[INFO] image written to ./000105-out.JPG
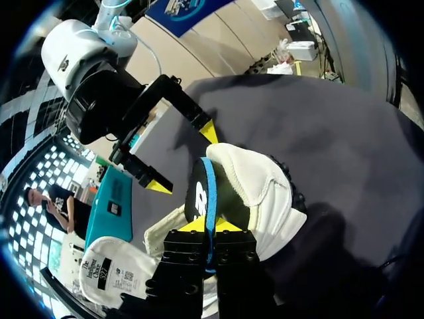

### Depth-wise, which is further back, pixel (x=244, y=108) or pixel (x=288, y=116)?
Pixel (x=244, y=108).

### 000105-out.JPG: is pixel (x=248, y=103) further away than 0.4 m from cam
No.

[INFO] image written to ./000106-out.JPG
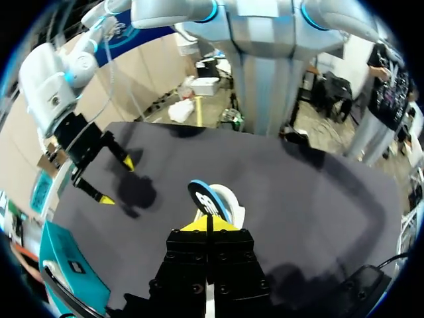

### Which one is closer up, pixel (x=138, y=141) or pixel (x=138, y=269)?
Pixel (x=138, y=269).

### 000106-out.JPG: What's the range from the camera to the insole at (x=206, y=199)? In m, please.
Approx. 0.194 m.

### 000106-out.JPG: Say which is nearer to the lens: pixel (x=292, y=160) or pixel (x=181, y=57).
Pixel (x=292, y=160).

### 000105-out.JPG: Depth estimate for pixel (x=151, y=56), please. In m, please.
Approx. 1.361 m.

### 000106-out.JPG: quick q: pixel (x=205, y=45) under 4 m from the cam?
Yes.

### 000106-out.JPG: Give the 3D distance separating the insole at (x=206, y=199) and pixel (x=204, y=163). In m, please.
Approx. 0.214 m.

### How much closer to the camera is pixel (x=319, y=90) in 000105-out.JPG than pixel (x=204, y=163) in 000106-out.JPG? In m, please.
0.225 m.

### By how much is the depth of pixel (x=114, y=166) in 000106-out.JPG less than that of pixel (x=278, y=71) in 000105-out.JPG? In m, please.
0.802 m.

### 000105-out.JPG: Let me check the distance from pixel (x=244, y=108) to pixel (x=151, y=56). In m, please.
Approx. 1.895 m.

